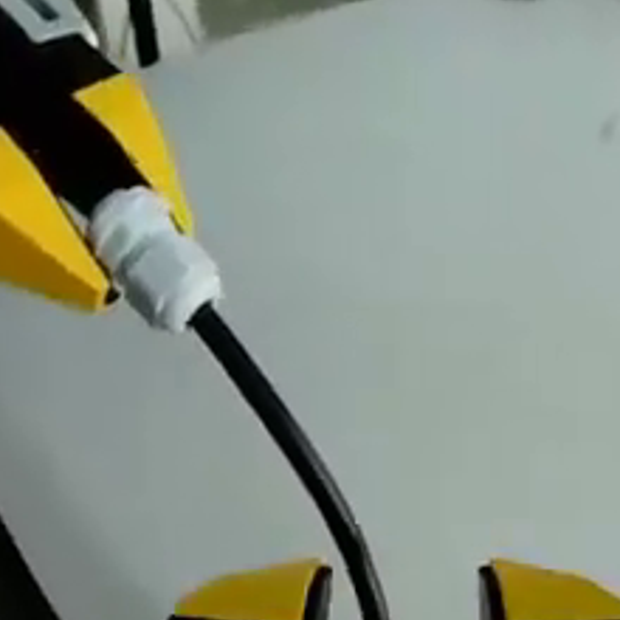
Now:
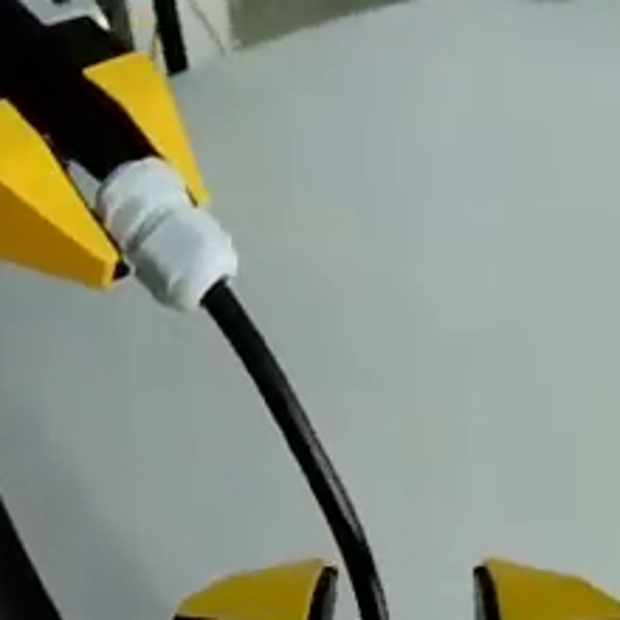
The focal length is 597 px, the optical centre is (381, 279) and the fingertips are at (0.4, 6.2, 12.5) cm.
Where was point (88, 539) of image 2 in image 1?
[74, 533]
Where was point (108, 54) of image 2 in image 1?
[98, 76]
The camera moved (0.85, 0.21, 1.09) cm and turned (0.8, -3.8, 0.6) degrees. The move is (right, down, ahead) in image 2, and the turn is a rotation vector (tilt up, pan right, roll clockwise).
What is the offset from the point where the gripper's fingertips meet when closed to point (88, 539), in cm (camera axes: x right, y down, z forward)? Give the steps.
In image 1: (74, 533)
Lens distortion: large, but it mostly cancels out here
Without the rotation = (74, 533) rotated by (-0.8, 3.8, -0.6) degrees = (123, 538)
Shift in x = 123 - 88 = 35 px
Pixels from centre = 123 - 381 = -258 px
Depth = (focal length × move right - pixels from centre × move ahead) / shift = (597 × 0.85 - (-258) × 1.09) / 35 = (507.45 - (-281.22)) / 35 = 788.67 / 35 = 22.5 cm
Right of the camera ≈ -13.1 cm
Down from the camera ≈ 11.6 cm
Offset = (right, down, depth) - fingertips = (-13.1, 11.6, 22.5) - (0.4, 6.2, 12.5) = (-13.5, 5.4, 10.0) cm
Would the fingertips close on that exact spot? no
